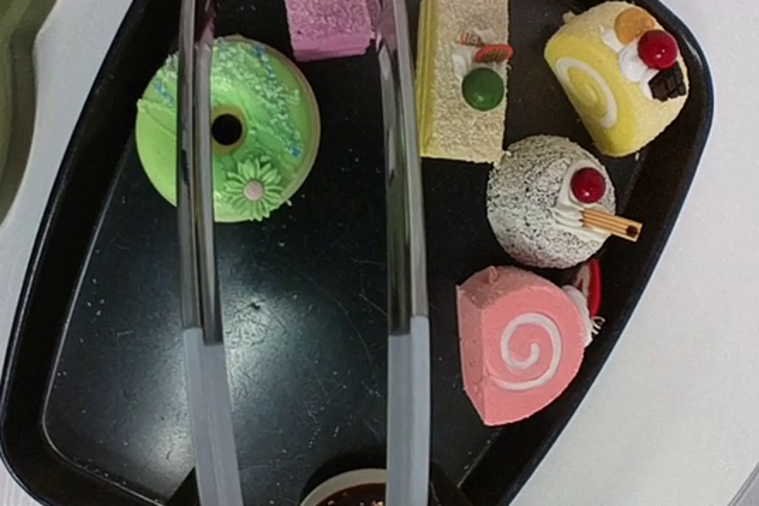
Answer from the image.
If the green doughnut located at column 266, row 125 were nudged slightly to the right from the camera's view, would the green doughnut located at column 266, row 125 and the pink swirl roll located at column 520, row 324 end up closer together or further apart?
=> Closer together
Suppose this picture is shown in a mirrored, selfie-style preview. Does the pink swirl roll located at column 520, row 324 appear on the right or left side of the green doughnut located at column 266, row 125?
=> Left
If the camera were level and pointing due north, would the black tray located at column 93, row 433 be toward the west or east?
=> West
